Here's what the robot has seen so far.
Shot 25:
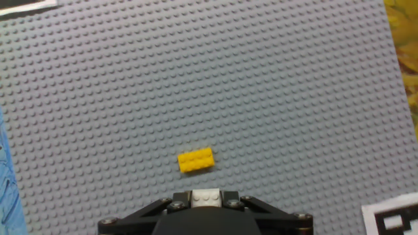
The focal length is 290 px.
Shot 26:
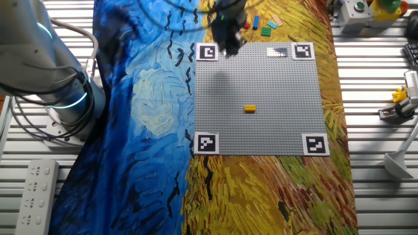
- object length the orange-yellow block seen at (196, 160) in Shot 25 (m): 0.033
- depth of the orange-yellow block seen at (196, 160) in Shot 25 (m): 0.275
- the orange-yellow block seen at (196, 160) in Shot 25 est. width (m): 0.018
